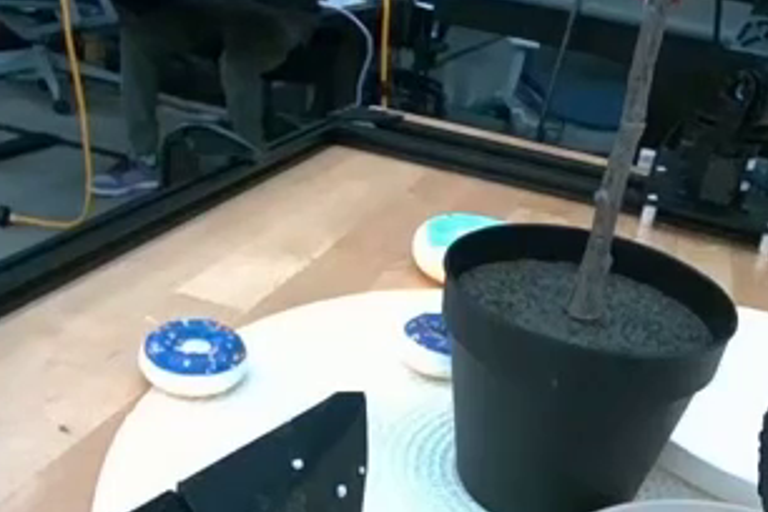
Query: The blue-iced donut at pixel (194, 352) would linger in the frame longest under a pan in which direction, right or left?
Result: left
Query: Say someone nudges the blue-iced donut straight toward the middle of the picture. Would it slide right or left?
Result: right
